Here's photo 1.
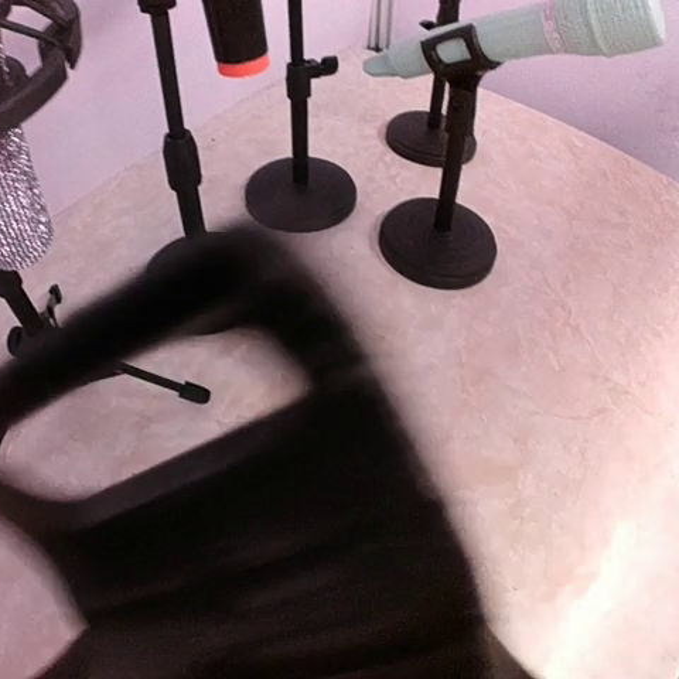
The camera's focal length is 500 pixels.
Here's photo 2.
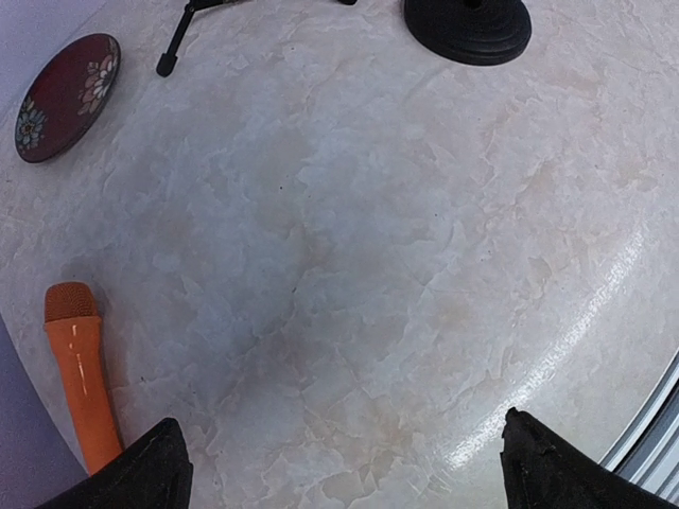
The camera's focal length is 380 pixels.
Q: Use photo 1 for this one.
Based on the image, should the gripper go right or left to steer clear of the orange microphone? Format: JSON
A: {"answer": "right"}
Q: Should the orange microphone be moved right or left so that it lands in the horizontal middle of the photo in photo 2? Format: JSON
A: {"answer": "right"}
